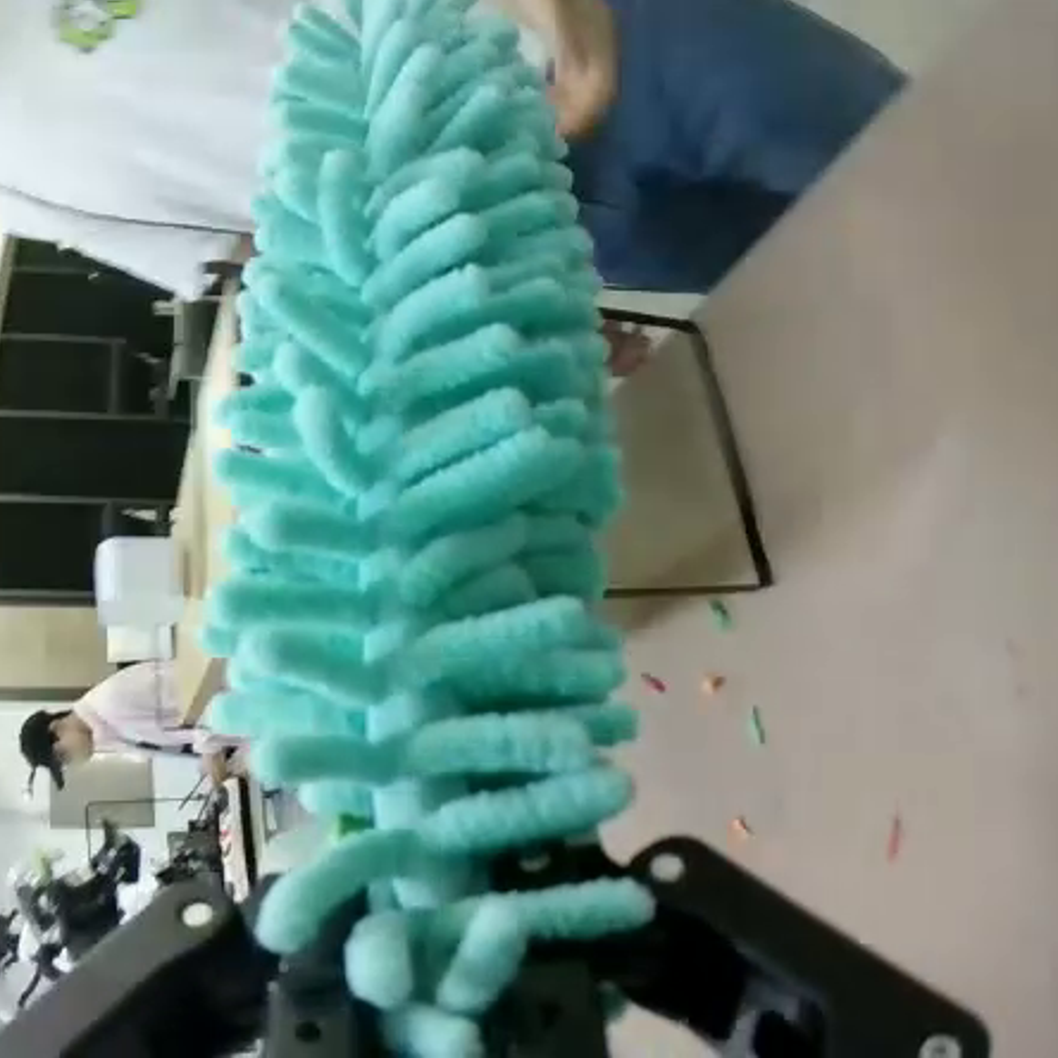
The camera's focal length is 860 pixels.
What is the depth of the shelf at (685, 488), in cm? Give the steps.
Physical size ≈ 20.6 cm
Opposite edges: (678, 320), (690, 594)
Apparent size = sqrt((690 - 678)^2 + (594 - 320)^2) = 274 px
Distance from the camera = focal length * physical size / apparent size = 860 * 20.6 / 274 = 64.7 cm
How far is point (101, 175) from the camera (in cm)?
63.4
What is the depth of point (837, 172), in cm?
46.1
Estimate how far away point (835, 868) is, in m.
0.45
